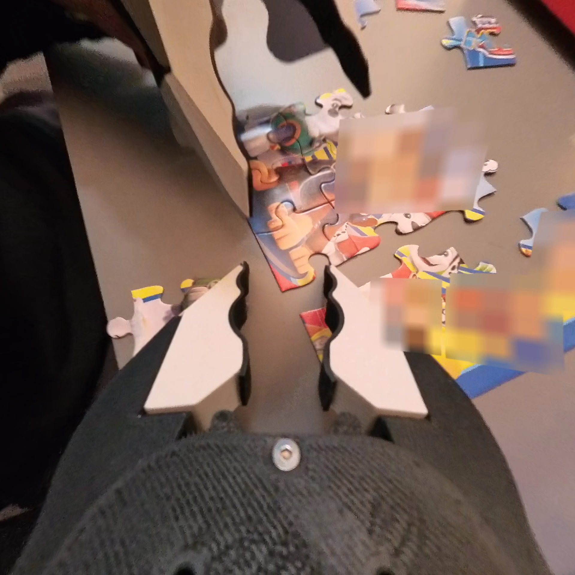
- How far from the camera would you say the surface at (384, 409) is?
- About 6.2 cm
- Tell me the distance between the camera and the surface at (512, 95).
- About 20.0 cm
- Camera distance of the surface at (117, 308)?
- About 15.3 cm
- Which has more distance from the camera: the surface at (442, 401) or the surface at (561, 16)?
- The surface at (561, 16)
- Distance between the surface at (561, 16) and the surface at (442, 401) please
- About 35.1 cm
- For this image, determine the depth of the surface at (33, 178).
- About 18.3 cm
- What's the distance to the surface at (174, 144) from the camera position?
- About 18.3 cm
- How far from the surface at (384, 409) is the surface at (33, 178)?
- About 27.4 cm
